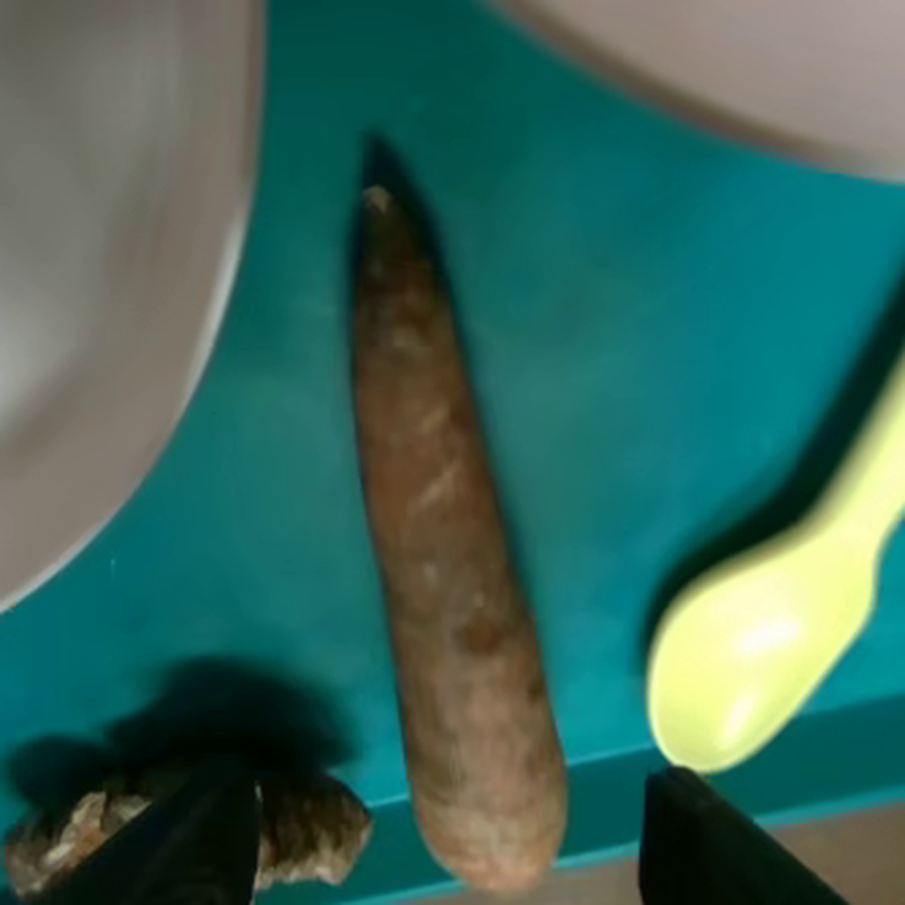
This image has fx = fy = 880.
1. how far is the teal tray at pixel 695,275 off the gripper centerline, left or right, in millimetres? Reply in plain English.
Lining my fingers up with the teal tray at pixel 695,275 takes a sideways move of 31 mm to the right.
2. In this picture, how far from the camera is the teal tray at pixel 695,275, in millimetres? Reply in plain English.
Seen from the camera, the teal tray at pixel 695,275 lies at a depth of 110 mm.
